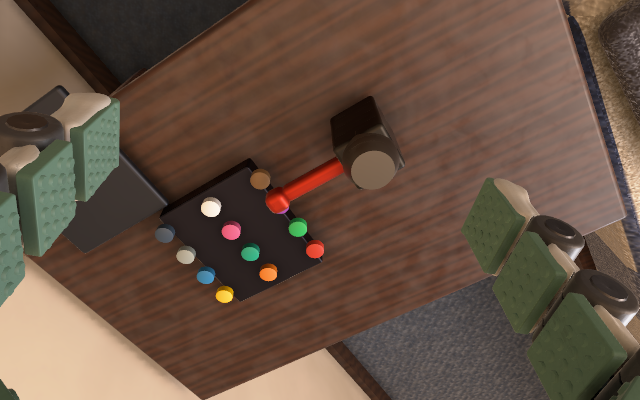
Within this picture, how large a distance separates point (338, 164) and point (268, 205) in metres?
0.109

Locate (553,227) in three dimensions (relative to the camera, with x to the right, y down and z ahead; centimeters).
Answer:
(6.5, 0.8, 12.8)

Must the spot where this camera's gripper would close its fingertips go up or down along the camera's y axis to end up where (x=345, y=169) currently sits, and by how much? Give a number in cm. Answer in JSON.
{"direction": "up", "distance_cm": 2.7}

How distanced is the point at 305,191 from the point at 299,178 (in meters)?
0.019

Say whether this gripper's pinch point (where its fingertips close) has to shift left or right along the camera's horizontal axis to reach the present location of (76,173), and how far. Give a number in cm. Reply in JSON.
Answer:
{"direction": "left", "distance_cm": 6.0}

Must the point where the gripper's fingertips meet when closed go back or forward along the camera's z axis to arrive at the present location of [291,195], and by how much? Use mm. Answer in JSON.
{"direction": "forward", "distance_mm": 468}

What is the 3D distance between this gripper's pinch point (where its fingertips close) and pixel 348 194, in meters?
0.578

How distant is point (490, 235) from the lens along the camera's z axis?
0.143 meters

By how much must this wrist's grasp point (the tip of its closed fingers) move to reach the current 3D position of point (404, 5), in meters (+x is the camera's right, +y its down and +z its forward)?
(0.111, -0.236, 0.432)

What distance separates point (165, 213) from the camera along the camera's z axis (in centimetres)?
70.2

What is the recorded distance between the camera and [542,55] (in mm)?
618

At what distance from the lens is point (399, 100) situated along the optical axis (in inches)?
25.47

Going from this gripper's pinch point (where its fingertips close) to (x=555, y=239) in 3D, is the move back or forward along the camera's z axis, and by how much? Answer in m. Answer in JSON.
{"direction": "back", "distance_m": 0.025}

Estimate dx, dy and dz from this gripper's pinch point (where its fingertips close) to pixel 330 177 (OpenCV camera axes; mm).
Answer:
(18, -20, 455)

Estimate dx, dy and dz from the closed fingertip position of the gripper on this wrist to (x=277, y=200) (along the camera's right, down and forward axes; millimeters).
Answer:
(-52, 10, 463)

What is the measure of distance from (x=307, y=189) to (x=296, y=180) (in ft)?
0.063

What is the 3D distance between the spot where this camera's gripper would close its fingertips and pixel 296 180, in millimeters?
468

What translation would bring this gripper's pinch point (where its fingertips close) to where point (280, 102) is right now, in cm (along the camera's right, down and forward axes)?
(-5.1, -12.7, 49.6)

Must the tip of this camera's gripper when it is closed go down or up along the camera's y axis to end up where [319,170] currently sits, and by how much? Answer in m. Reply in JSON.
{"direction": "up", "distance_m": 0.029}

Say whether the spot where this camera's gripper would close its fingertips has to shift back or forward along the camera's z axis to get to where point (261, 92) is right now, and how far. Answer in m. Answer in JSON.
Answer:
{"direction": "forward", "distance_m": 0.487}
